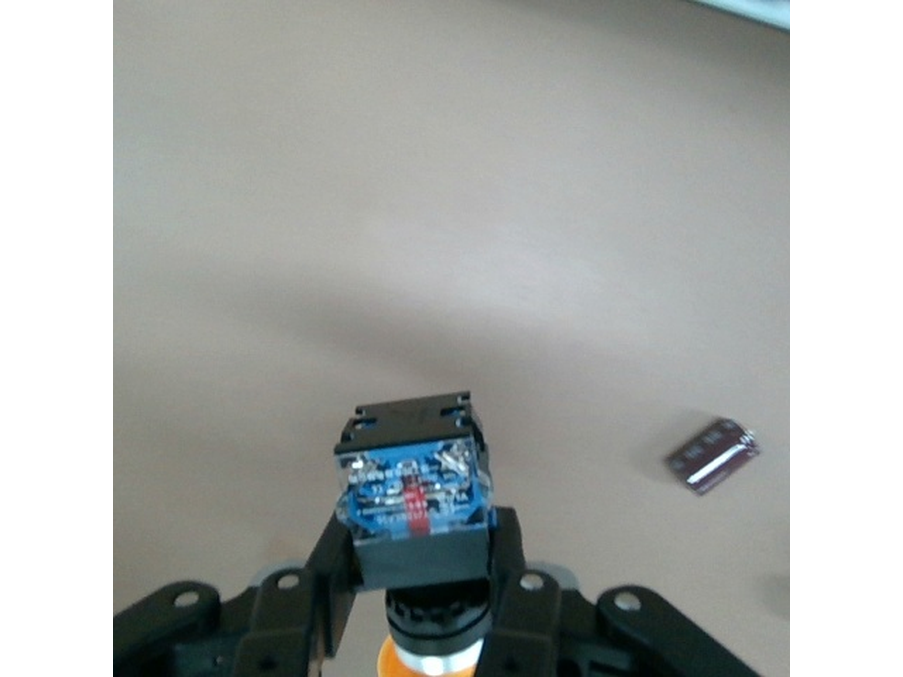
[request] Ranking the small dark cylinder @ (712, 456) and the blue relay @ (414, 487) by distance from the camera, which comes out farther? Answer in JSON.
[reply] {"estimate": "small dark cylinder"}
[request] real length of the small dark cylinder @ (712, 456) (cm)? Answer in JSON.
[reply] {"estimate_cm": 6}
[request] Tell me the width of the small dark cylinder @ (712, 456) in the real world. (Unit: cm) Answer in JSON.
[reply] {"estimate_cm": 3}
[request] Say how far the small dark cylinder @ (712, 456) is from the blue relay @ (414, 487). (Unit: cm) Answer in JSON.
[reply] {"estimate_cm": 28}
